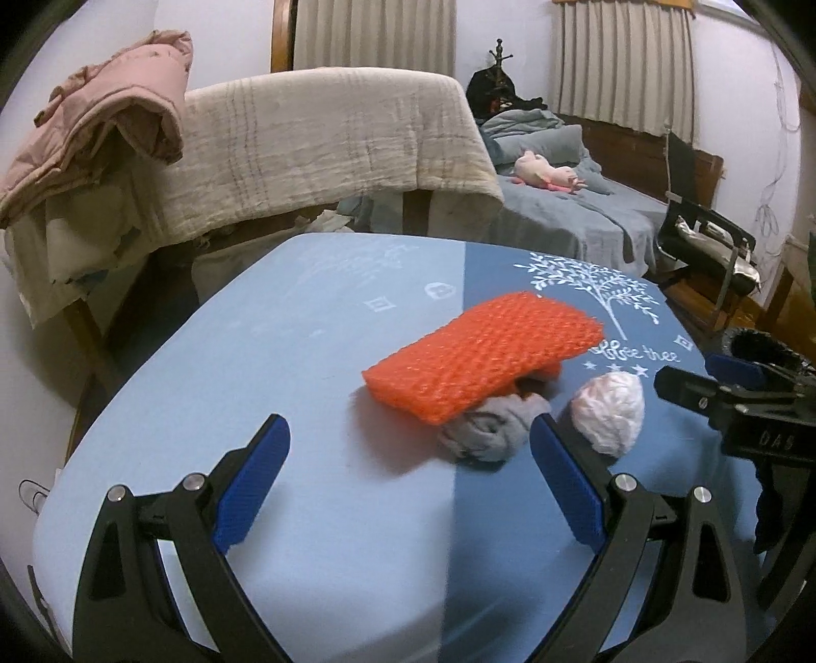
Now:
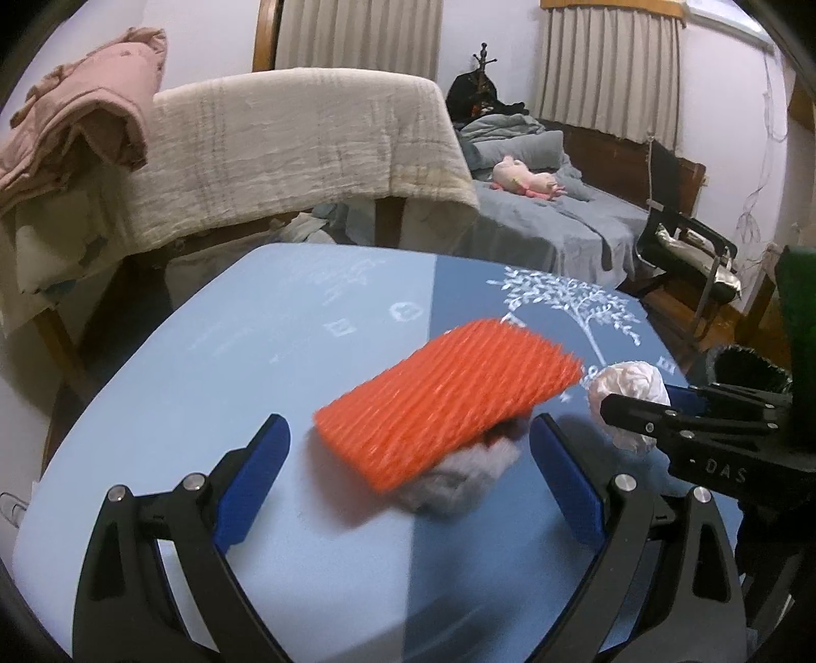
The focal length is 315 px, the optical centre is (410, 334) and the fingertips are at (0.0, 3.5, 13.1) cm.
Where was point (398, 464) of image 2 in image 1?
[449, 399]
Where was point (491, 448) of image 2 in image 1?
[525, 400]
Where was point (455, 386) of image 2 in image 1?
[493, 340]
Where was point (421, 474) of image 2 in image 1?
[466, 413]
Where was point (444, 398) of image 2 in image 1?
[484, 347]
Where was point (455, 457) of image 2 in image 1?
[495, 401]
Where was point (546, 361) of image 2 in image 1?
[572, 323]
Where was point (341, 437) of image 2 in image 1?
[393, 383]
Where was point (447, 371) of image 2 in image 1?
[484, 329]
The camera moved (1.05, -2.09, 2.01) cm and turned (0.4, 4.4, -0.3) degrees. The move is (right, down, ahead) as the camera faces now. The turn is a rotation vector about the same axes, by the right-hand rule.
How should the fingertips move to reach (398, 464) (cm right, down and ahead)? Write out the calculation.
Same point in image 1: (449, 399)
Lens distortion: too large to triangulate
Depth by eye ~ 11.2 cm
Right of the camera ~ -0.4 cm
Down from the camera ~ 4.9 cm
Offset = (right, down, depth) - fingertips = (-0.4, 4.9, 11.2) - (0.0, 3.5, 13.1) = (-0.4, 1.4, -1.9) cm
Would the fingertips close on that exact spot? yes
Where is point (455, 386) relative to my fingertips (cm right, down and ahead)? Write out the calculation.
Same point in image 1: (493, 340)
Lens distortion: small
Without the rotation = (493, 340) rotated by (-0.4, -4.4, 0.3) degrees = (468, 342)
Parallax in y = 342 - 386 = -44 px
Pixels from centre = 342 - 334 = 8 px
Depth = (focal length * move down - pixels from centre * move ahead) / parallax = (315 * (-2.09) - 8 * 2.01) / (-44) = (-658.35 - 16.08) / (-44) = -674.43 / (-44) = 15.3 cm
Right of the camera = (x - centre x) * depth / focal length = (455 - 410) * 15.3 / 315 = 2.2 cm
Down from the camera = (y - centre y) * depth / focal length = (386 - 334) * 15.3 / 315 = 2.5 cm
Offset = (right, down, depth) - fingertips = (2.2, 2.5, 15.3) - (0.0, 3.5, 13.1) = (2.2, -1.0, 2.2) cm
Would the fingertips close on that exact spot? no
